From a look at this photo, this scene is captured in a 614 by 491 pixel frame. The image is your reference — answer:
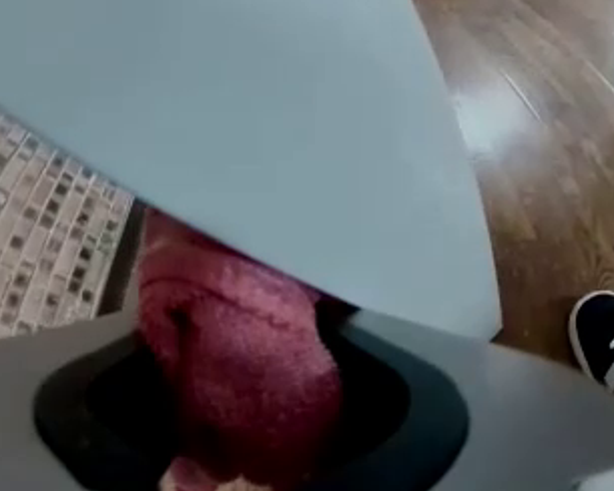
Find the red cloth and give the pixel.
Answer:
[231,367]

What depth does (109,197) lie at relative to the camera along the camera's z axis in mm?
1070

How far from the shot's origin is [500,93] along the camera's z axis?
1.779ft

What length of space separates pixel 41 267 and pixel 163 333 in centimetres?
110.8

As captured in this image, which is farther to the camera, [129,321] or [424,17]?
[424,17]

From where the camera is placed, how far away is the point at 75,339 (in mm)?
66

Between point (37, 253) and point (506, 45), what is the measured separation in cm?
148.4

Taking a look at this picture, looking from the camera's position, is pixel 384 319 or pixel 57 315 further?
pixel 57 315

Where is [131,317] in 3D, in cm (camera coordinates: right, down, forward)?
(-5.1, 2.4, 8.4)

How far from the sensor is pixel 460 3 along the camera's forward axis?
656mm

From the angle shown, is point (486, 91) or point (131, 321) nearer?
point (131, 321)

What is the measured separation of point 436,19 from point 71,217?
1394 millimetres

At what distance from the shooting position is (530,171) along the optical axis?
0.482 m

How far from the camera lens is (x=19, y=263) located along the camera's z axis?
0.744 m

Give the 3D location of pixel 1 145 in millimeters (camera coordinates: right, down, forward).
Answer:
(-1051, -271, 694)

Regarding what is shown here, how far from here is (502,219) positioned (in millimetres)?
494

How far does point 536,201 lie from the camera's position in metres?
0.466

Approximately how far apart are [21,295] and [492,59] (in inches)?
57.82
